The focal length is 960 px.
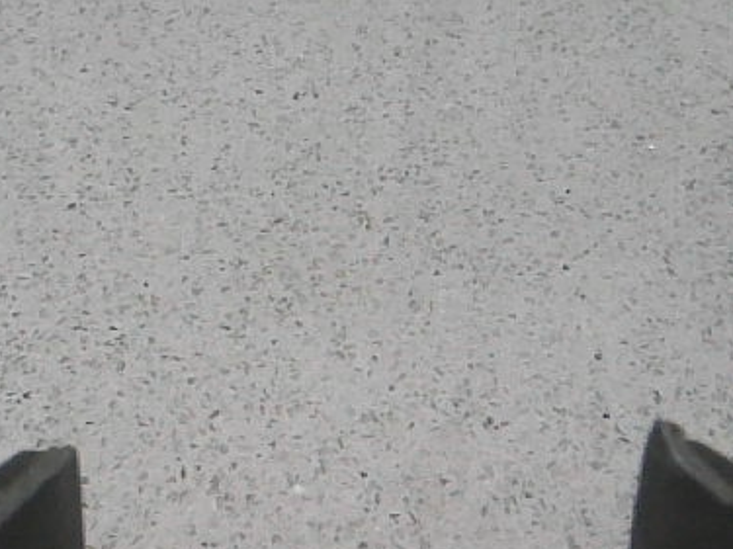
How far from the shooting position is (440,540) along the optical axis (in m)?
0.251

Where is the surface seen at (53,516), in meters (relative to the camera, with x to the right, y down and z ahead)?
(-0.034, 0.026, 0.103)

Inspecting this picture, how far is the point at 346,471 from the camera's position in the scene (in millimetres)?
261

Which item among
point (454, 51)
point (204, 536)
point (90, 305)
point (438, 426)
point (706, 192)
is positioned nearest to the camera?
point (204, 536)

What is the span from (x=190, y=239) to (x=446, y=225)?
0.083 metres

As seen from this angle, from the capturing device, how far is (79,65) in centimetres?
35.3

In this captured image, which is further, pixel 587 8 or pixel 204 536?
pixel 587 8

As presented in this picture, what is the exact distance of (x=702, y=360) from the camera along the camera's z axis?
28.7 centimetres

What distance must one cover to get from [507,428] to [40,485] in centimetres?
18.7

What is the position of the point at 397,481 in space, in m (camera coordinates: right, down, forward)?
(0.008, 0.056, 0.260)

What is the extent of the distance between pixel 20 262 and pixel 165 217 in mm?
47

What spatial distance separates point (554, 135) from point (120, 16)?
17.1cm

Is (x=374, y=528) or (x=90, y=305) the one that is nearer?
(x=374, y=528)

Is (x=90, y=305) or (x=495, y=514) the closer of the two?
(x=495, y=514)

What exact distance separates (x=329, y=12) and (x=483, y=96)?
7.3cm

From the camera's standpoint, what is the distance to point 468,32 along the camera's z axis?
0.371 metres

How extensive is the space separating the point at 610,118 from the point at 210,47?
0.492 ft

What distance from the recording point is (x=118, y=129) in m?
0.334

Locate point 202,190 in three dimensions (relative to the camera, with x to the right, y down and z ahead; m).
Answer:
(-0.055, -0.028, 0.319)

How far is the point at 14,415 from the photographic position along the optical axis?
0.269 meters

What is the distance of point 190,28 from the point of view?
1.205 ft

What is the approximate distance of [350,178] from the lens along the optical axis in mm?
325

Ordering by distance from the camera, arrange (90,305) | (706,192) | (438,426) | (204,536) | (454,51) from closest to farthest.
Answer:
(204,536)
(438,426)
(90,305)
(706,192)
(454,51)
